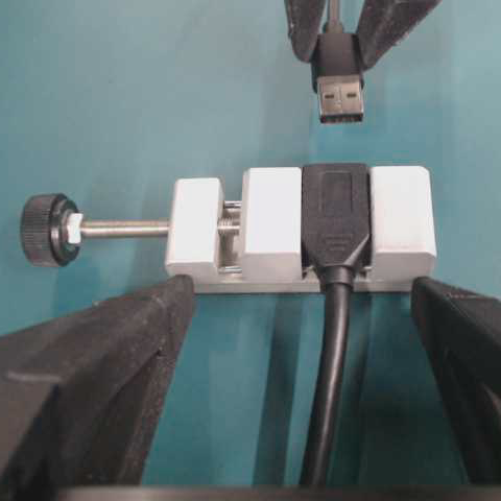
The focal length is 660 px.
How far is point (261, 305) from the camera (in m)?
0.159
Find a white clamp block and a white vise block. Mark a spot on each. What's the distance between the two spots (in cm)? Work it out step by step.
White clamp block: at (269, 235), depth ≈ 15.4 cm
White vise block: at (189, 237), depth ≈ 15.9 cm
Difference across the image ≈ 1.9 cm
Depth difference = 15.9 − 15.4 = 0.5 cm
Distance = √(difference across the image² + depth difference²) = √(1.9² + 0.5²) = 2.0 cm
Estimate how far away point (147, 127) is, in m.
0.190
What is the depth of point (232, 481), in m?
0.144
